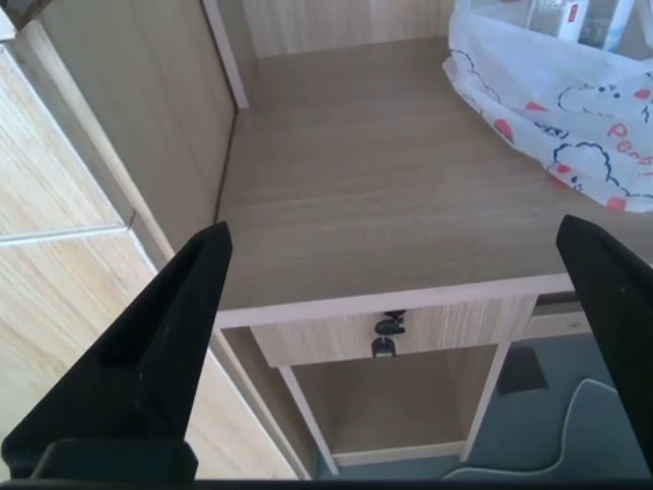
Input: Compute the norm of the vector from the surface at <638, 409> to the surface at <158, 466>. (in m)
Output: About 0.093m.
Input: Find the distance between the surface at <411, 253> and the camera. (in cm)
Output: The depth is 41.0cm.
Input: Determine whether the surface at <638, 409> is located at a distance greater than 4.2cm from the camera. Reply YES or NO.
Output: YES
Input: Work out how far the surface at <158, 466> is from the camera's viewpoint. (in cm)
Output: Maybe 6.5cm.
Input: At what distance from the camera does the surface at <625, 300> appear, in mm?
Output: Looks like 95mm.
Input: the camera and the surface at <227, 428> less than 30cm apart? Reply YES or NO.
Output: NO
